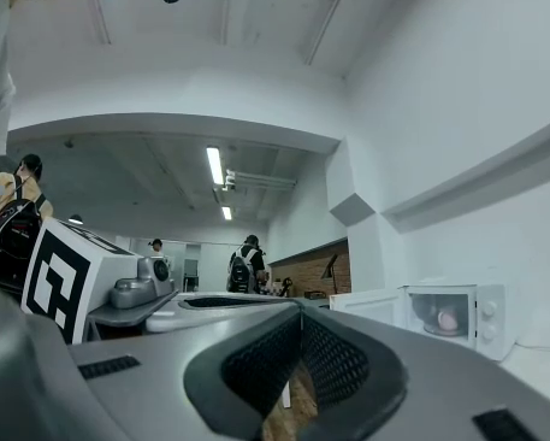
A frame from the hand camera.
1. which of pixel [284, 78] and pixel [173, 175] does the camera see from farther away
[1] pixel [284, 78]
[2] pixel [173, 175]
[2] pixel [173, 175]
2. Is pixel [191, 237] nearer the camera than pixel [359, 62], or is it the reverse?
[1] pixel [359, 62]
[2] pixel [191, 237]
[1] pixel [359, 62]
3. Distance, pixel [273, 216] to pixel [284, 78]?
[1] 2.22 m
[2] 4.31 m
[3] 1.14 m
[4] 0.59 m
[2] 4.31 m
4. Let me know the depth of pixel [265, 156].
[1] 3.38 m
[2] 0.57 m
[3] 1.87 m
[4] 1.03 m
[1] 3.38 m
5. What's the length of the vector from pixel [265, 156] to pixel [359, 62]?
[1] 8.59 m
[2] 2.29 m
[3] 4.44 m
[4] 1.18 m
[2] 2.29 m
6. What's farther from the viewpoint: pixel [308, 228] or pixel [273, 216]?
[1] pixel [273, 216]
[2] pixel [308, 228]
[1] pixel [273, 216]
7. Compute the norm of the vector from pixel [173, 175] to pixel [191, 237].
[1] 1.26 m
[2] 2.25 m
[2] 2.25 m
